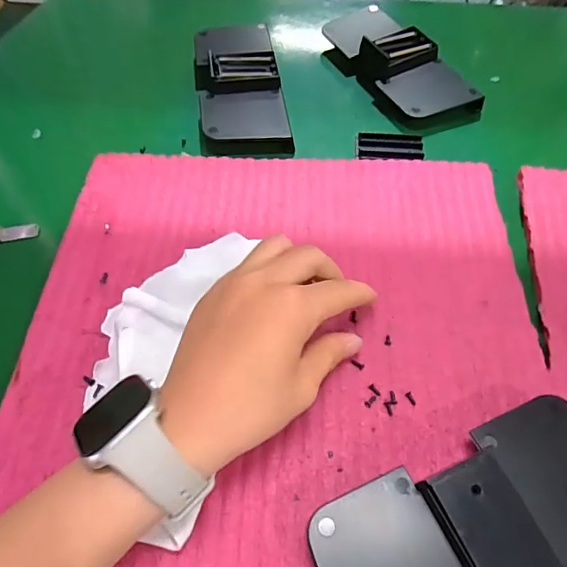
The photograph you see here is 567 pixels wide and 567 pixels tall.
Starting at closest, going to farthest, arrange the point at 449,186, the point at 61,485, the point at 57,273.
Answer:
1. the point at 61,485
2. the point at 57,273
3. the point at 449,186

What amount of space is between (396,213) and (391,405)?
149mm

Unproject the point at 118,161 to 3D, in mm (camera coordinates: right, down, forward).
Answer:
(-131, -97, 382)

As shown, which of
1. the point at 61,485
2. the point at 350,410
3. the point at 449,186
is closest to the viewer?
the point at 61,485

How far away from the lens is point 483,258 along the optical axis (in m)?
0.332

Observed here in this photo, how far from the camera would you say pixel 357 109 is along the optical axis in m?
0.426

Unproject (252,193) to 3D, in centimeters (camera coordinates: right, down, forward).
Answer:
(-2.3, -6.8, 36.4)

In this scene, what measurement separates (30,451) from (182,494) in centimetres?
10.9

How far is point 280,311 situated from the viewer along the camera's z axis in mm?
225

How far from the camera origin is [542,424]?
255 mm

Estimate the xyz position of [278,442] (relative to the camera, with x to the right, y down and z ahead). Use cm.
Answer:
(-0.3, 8.8, 26.5)

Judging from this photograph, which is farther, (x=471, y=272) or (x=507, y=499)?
(x=471, y=272)

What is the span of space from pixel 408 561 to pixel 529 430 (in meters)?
0.094

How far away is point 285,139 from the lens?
394 mm

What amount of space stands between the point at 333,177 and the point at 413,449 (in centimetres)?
20.8

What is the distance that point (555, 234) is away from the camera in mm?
345

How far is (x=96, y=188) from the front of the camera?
364 mm

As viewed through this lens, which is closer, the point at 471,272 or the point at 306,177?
the point at 471,272

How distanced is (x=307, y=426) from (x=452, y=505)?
8.4cm

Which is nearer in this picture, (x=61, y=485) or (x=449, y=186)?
(x=61, y=485)

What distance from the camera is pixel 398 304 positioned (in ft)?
1.019

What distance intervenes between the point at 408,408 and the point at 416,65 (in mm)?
313

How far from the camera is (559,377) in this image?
288mm
